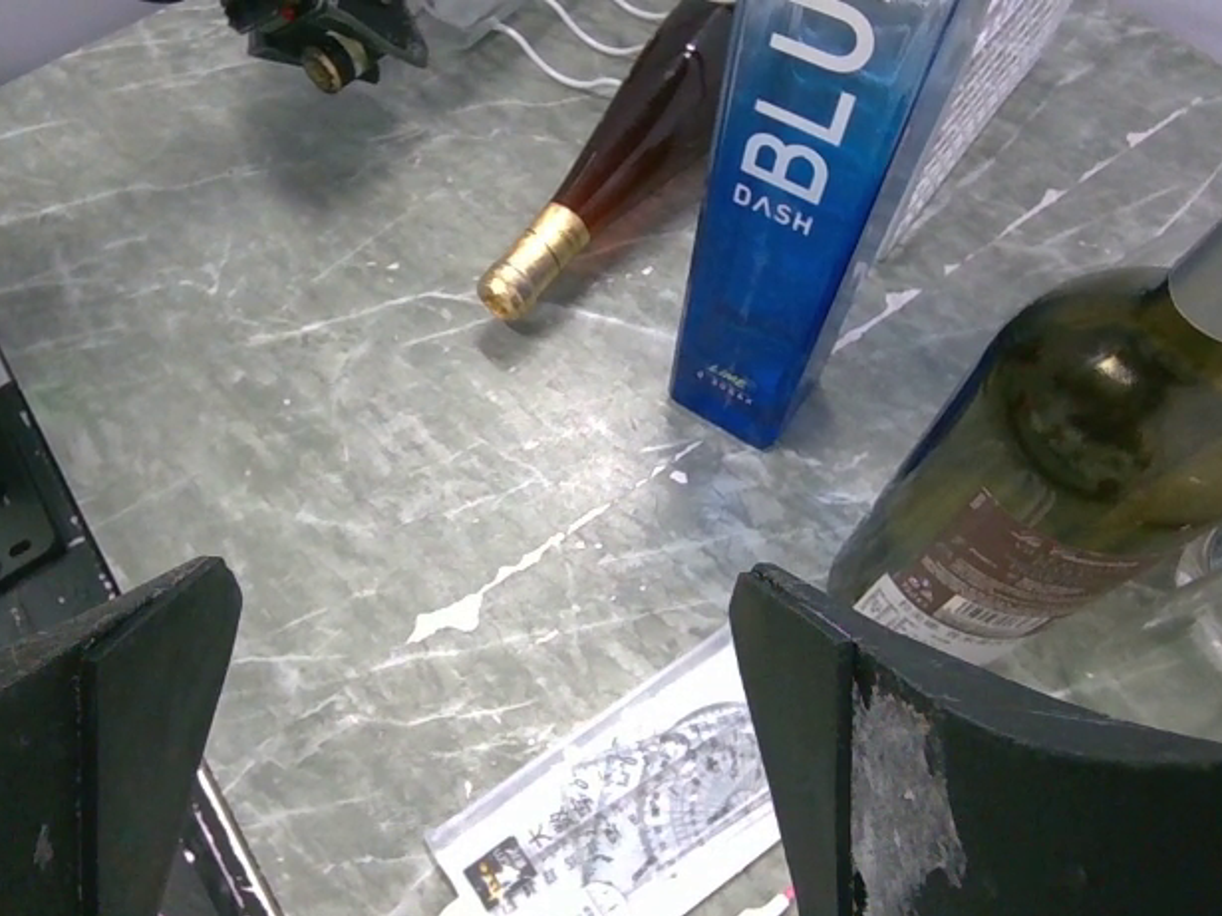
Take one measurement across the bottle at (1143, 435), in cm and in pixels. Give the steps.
Actual size ≈ 7.2 cm
Endpoints: (1051, 293), (1205, 529)
Size in pixels = √((1205 - 1051)² + (529 - 293)²) = 282 px
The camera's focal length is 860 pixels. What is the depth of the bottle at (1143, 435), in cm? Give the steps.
Depth = focal length × actual size / size in pixels = 860 × 7.2 / 282 = 22.0 cm
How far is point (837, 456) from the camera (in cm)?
42.4
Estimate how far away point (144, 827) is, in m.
0.11
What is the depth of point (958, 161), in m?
0.51
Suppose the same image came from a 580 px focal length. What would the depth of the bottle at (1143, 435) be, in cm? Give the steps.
Depth = focal length × actual size / size in pixels = 580 × 7.2 / 282 = 14.8 cm
